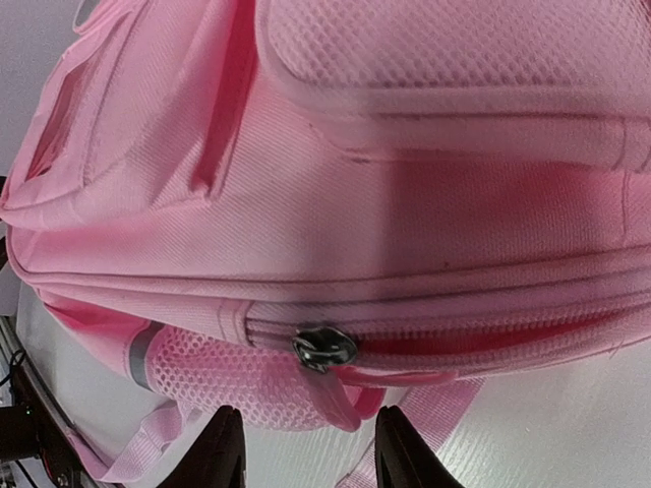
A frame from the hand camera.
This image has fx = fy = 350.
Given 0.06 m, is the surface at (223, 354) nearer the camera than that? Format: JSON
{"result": false}
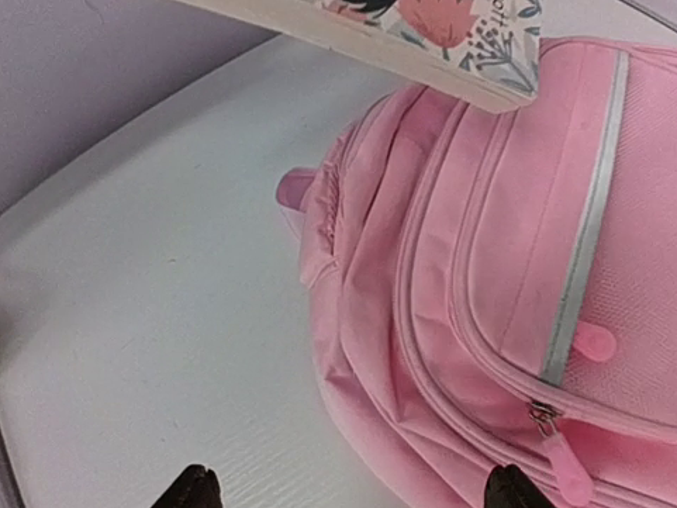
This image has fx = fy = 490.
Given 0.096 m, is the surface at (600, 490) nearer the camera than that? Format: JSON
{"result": false}
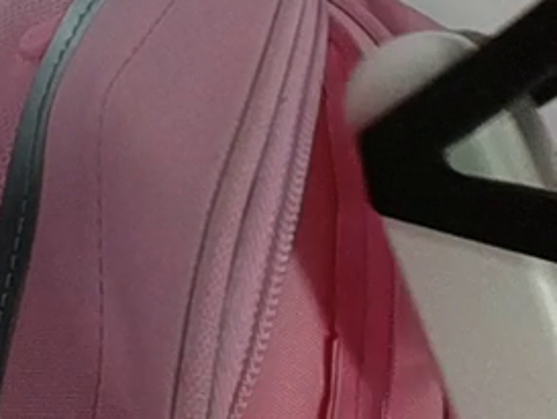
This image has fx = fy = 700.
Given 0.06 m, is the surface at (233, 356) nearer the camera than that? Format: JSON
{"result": false}
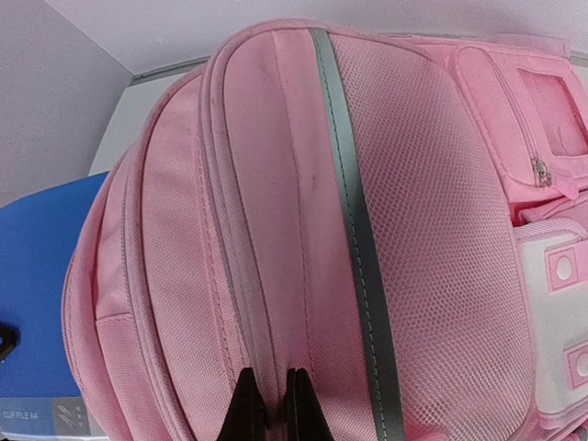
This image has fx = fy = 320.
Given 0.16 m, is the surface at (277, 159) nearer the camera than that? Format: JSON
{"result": true}
